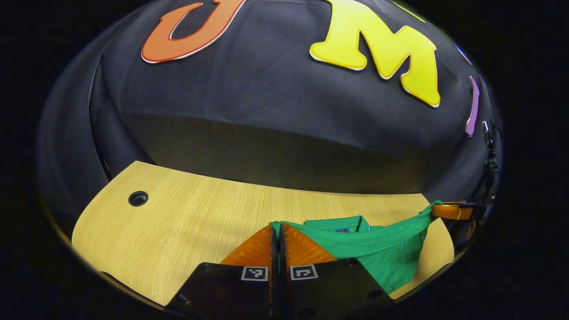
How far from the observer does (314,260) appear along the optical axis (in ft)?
0.218

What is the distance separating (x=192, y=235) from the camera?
0.203 m

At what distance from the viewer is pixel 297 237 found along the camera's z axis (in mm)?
105

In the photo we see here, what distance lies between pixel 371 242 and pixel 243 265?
272mm

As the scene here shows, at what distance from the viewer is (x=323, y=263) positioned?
5.6cm

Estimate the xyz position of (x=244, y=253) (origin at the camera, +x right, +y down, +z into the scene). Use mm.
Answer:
(-26, 69, 75)

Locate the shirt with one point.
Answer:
[382,249]

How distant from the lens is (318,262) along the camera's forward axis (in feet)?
0.207

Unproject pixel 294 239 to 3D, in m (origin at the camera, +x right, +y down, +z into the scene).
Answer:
(0.010, 0.073, 0.102)

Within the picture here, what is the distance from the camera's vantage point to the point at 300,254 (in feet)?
0.254

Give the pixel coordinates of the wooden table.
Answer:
[186,222]

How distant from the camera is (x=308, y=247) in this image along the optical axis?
8.5cm

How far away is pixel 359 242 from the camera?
20.3 centimetres
